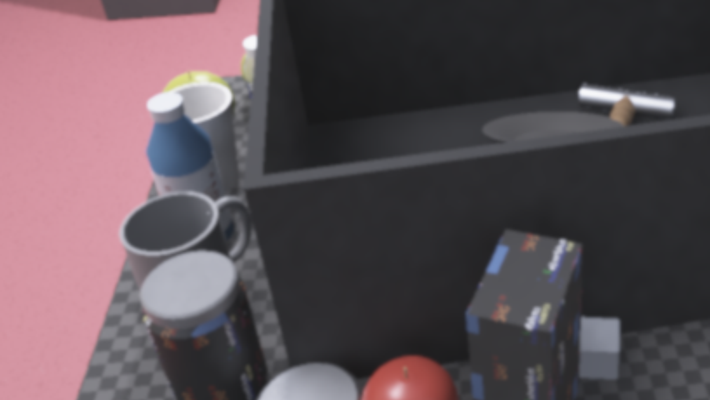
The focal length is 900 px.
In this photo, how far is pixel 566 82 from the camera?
1068 mm

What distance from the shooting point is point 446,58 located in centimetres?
104.0

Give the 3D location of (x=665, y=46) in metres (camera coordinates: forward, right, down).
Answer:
(1.040, 0.376, -0.186)

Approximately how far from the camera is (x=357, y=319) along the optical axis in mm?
746

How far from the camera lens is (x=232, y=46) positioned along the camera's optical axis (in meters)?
2.62

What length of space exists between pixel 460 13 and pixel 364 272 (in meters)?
0.41

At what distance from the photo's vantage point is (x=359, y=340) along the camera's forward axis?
0.76m

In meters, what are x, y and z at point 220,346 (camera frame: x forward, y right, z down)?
(0.732, -0.100, 0.112)

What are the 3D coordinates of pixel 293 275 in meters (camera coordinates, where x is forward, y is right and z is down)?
(0.711, -0.045, 0.057)

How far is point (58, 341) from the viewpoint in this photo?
1.82 m

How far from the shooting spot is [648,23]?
3.345 feet

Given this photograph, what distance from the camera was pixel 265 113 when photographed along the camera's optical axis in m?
0.73

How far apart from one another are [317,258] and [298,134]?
0.942 ft

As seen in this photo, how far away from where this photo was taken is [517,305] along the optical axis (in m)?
0.61
